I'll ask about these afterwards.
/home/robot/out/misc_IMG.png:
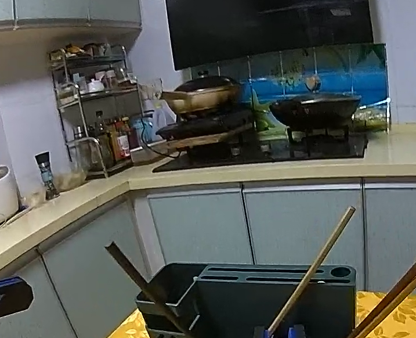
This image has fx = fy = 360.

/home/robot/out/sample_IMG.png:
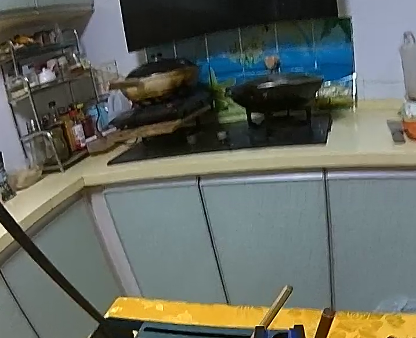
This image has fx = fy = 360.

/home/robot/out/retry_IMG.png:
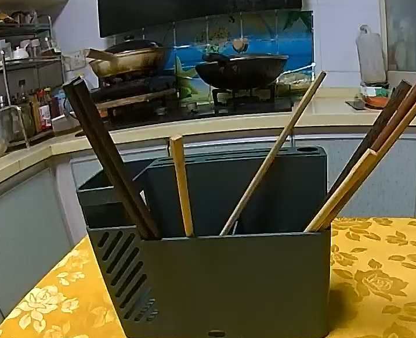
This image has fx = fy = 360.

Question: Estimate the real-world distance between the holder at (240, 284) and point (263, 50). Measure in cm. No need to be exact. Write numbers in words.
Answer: one hundred thirty-four centimetres

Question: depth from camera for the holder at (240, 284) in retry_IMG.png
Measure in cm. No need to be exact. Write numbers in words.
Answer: twenty-nine centimetres

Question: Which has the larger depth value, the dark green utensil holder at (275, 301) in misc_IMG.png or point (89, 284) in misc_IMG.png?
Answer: point (89, 284) in misc_IMG.png

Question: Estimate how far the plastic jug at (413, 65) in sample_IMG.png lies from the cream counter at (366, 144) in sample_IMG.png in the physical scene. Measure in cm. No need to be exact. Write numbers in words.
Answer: forty-seven centimetres

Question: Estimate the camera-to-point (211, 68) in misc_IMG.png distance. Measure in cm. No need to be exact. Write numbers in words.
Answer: one hundred sixty-four centimetres

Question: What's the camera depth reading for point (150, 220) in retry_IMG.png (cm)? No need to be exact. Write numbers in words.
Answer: twenty-eight centimetres

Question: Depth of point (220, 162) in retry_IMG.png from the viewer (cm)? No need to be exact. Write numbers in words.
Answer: thirty-one centimetres

